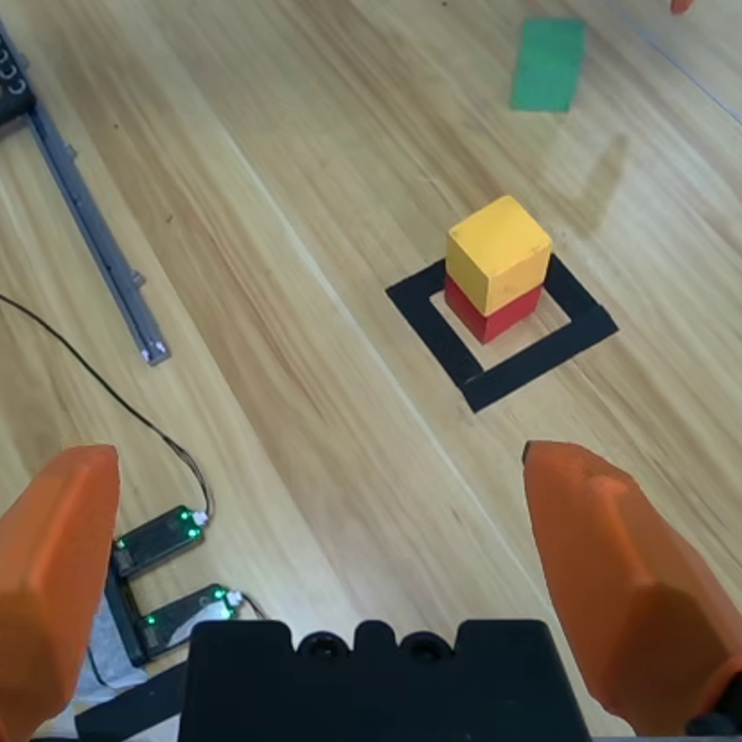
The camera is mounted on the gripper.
If the camera pans right, will the tape rectangle drift toward the middle of the frame? Answer in JSON. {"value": "yes"}
Looking at this photo's reflection in a mirror, which side of the picture is the tape rectangle on, left or right? Answer in JSON. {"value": "left"}
With col = int(2 * x / width), which index would the green cube at (548,65) get, column 1 or column 0? Answer in JSON. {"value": "column 1"}
